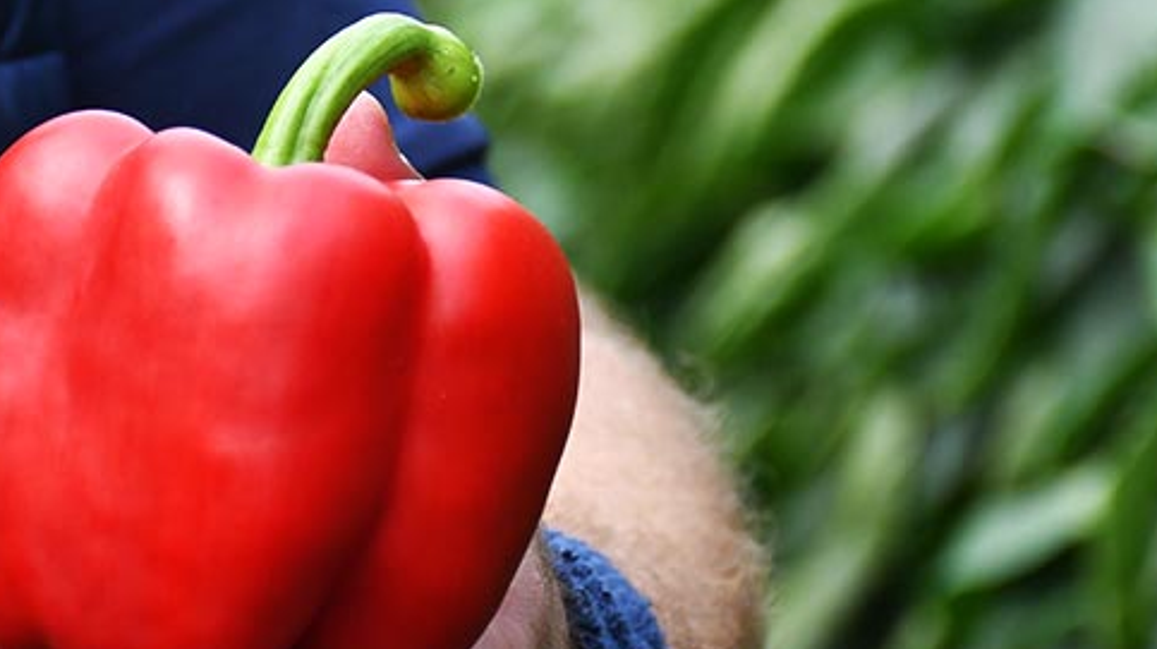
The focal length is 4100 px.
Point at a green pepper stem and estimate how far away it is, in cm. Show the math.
Location: (358, 68)
Edge pixels: (259, 132), (468, 46)
Apparent size = √((468 − 259)² + (132 − 46)²) = 226 px
True size ≈ 3.6 cm
Distance = focal length × true size / apparent size = 4100 × 3.6 / 226 = 65.3 cm
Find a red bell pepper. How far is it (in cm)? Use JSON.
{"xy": [243, 393], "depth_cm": 62.4}
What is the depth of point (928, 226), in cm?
101.4
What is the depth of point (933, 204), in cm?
101.6
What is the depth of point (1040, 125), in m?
0.996
